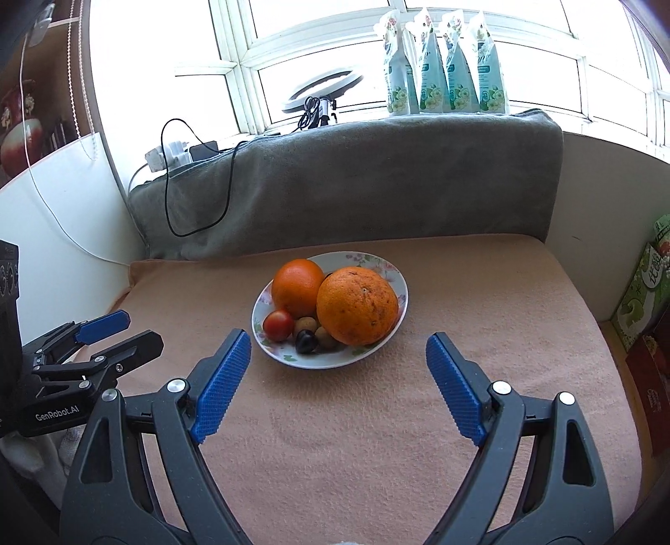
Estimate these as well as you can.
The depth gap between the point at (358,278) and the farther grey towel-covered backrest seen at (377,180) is 0.11 m.
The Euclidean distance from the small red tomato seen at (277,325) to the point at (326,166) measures 0.21 m.
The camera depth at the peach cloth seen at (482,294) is 0.27 m.
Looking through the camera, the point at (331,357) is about 0.23 m away.
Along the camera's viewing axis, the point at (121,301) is 0.43 m out.
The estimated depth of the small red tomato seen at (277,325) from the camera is 0.25 m.
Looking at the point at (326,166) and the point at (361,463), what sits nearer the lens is the point at (361,463).
